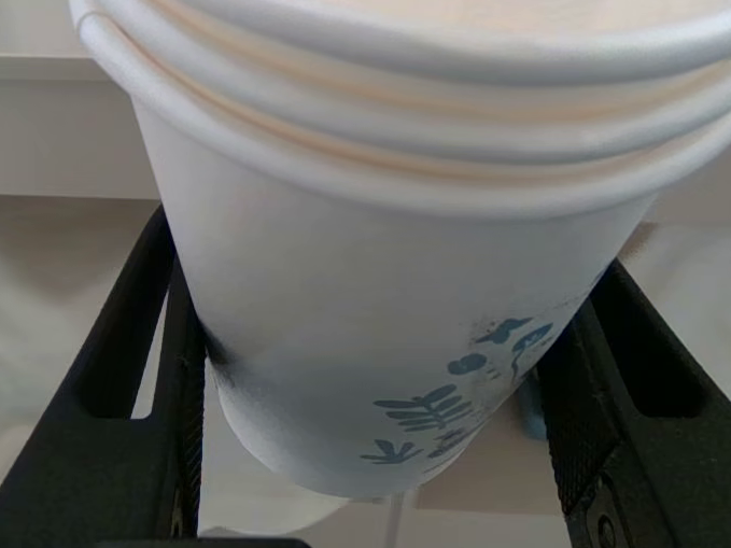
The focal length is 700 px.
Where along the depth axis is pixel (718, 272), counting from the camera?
From the viewpoint of this photo, pixel (718, 272) is 620 mm away.

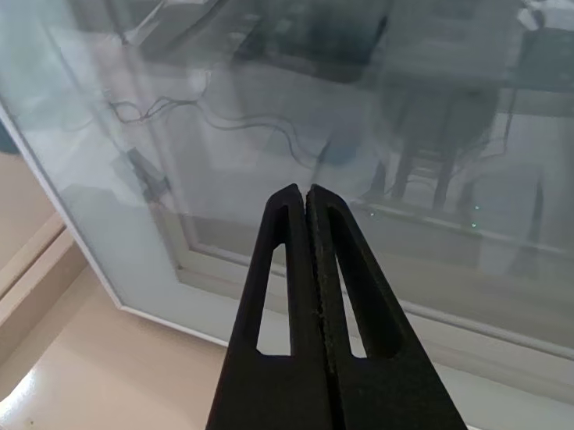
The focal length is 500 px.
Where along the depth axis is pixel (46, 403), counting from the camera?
From the viewpoint of this photo, pixel (46, 403) is 328 mm away.

